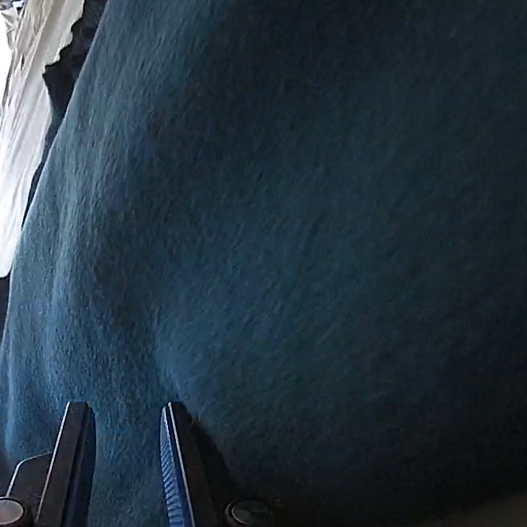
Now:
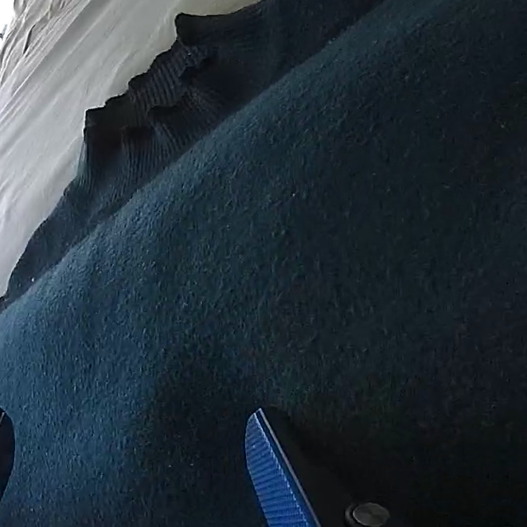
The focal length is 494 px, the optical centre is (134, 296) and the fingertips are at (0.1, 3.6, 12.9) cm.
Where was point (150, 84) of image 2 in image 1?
[85, 23]
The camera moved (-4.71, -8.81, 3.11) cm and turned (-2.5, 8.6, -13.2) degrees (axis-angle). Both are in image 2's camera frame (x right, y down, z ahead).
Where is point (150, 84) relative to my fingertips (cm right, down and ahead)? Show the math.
Same point in image 1: (85, 23)
Lens distortion: too large to triangulate
Depth: about 26.6 cm
Right of the camera: about 0.9 cm
Down from the camera: about -12.2 cm
From the fingertips = (right, down, depth) - fingertips = (0.9, -12.2, 26.6) - (0.1, 3.6, 12.9) = (0.8, -15.8, 13.7) cm
Would the fingertips close on that exact spot? no
